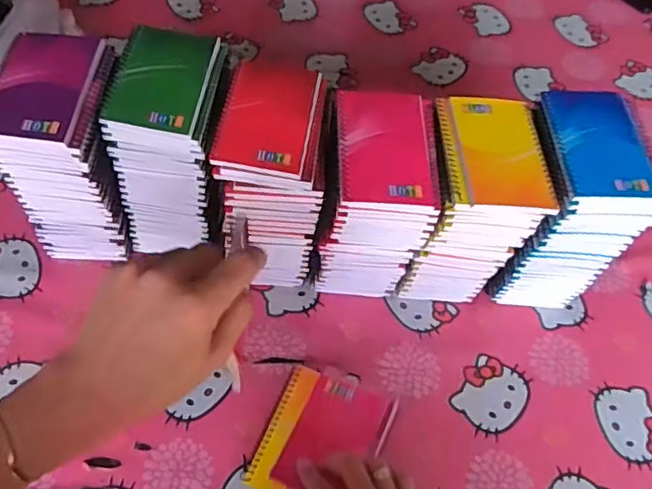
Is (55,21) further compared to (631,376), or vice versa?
(55,21)

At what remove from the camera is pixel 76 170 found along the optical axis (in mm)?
522

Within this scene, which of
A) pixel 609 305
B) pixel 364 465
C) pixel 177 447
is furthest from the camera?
pixel 609 305

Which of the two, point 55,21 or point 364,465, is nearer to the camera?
point 364,465

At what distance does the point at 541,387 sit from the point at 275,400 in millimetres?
296

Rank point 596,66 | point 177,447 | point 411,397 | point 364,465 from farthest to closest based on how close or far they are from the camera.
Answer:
point 596,66 → point 411,397 → point 177,447 → point 364,465

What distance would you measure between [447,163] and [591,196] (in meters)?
0.127

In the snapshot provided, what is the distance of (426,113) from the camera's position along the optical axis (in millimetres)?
578

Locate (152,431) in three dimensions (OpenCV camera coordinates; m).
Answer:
(-0.175, 0.189, 0.585)

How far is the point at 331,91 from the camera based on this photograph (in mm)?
584

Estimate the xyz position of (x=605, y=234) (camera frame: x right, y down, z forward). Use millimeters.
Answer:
(268, -10, 590)

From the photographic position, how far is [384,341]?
0.673 meters

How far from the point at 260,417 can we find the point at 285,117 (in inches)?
11.92

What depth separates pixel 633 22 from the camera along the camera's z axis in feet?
3.480

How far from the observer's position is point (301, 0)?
988 millimetres

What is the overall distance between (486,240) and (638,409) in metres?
0.275

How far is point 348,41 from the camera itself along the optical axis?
95.4 cm

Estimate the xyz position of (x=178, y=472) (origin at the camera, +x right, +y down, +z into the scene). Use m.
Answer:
(-0.145, 0.224, 0.570)

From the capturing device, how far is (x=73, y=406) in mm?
321

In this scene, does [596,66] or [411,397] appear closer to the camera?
[411,397]

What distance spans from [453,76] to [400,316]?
0.431 metres

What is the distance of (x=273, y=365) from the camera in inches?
25.05

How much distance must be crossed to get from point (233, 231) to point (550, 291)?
0.380 metres
